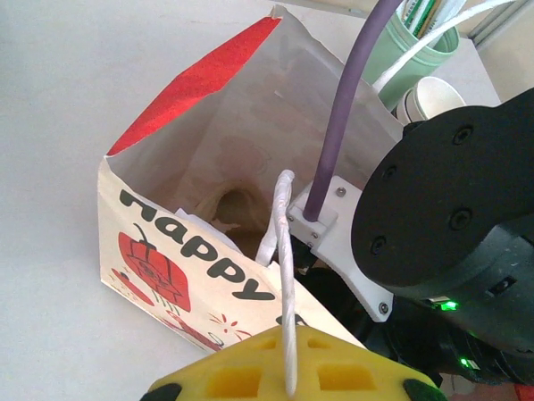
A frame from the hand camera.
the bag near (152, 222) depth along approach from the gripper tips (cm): 6.8
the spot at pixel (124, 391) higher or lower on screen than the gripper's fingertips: lower
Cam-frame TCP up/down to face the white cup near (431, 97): up
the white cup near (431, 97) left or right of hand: right
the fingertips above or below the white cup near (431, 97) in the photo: below
